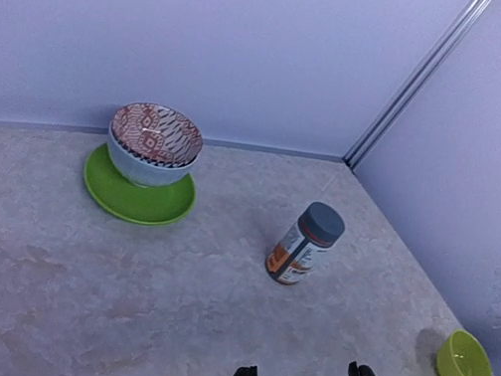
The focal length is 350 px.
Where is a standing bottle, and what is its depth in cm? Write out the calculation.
Location: (299, 252)
Opposite edges: (275, 281), (333, 210)
Size in pixels = sqrt((333 - 275)^2 + (281 - 210)^2) = 92 px
Real size: about 11.7 cm
Depth = focal length * real size / size in pixels = 350 * 11.7 / 92 = 44.5 cm
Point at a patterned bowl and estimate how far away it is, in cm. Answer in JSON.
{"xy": [156, 142], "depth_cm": 44.3}
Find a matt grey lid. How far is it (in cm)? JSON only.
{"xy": [323, 223], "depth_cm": 40.0}
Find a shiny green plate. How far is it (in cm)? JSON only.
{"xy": [138, 199], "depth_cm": 40.5}
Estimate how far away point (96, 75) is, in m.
0.410
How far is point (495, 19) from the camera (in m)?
0.628
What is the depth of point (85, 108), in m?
0.439
